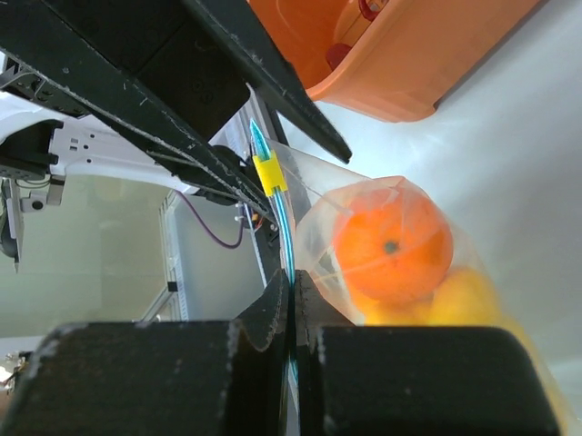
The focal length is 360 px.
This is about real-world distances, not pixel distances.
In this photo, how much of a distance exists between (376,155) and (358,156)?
0.100 ft

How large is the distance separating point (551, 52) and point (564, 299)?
0.689 feet

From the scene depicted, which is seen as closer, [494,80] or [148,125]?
[148,125]

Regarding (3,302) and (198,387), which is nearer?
(198,387)

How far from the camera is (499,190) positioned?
329mm

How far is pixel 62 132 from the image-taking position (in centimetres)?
45.4

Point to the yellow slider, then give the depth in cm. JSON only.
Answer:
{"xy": [268, 173], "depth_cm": 14.8}

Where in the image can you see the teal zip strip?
(282, 227)

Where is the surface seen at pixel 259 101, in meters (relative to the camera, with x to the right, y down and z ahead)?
(-0.073, -0.246, 0.732)

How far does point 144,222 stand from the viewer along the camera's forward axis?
117.0 cm

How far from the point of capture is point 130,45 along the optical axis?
13.8 cm

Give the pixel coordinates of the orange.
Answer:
[391,241]

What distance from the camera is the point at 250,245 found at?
2.245 feet

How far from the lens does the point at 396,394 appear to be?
3.3 centimetres

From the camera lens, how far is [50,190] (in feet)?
2.36

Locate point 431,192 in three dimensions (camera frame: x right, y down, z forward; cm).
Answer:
(14.9, -3.1, 38.7)

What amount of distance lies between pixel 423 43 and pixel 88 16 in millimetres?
259

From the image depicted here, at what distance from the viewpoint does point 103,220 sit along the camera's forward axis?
3.631 feet

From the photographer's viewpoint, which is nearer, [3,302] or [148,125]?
[148,125]

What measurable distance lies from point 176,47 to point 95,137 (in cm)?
40.1
